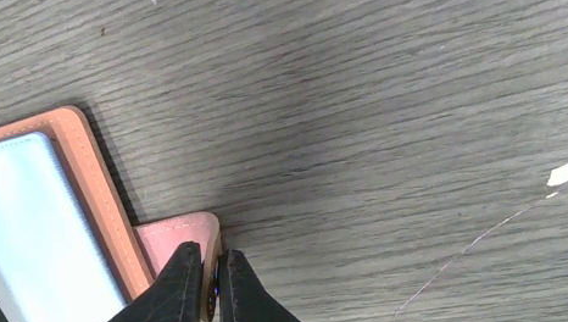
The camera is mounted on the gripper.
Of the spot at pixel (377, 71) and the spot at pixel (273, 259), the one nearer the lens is the spot at pixel (377, 71).
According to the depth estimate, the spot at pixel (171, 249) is 15.9cm from the camera.
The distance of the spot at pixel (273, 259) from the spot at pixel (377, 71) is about 6.1cm.
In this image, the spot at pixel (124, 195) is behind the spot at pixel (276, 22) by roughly 2.5cm.
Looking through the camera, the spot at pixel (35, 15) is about 14.0cm away.
